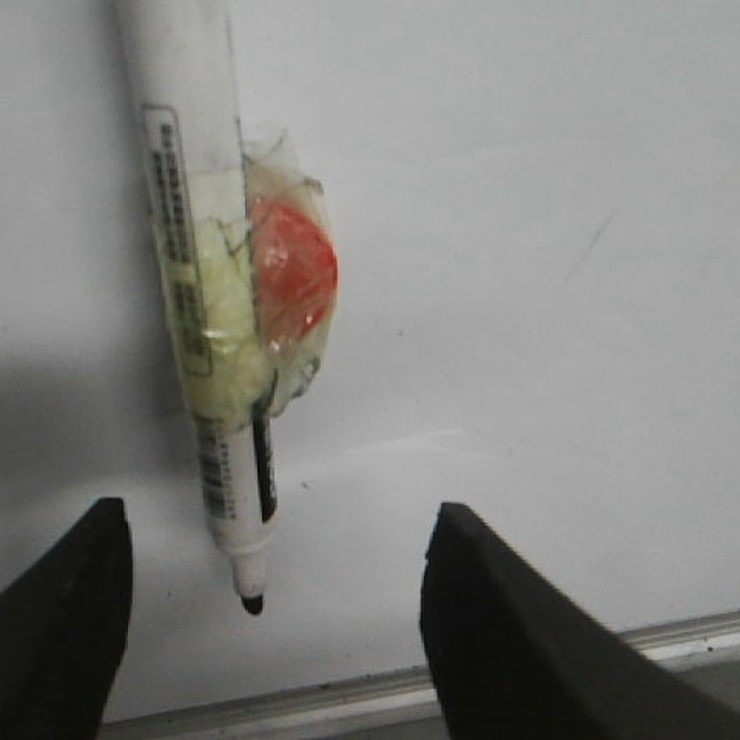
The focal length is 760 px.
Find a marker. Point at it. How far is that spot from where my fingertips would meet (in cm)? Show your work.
Where the fingertips would meet: at (277, 555), depth ≈ 11.6 cm
Marker: at (178, 42), depth ≈ 10.8 cm
Ahead = object depth − fingertip depth = 10.8 − 11.6 = -0.8 cm
Right of the fingertips ≈ -1.4 cm
Down from the fingertips ≈ -7.5 cm
Distance = √(ahead² + right² + down²) = √((-0.8)² + (-1.4)² + (-7.5)²) = 7.7 cm
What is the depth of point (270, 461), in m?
0.148
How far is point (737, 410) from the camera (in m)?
0.178
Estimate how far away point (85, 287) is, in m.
0.142
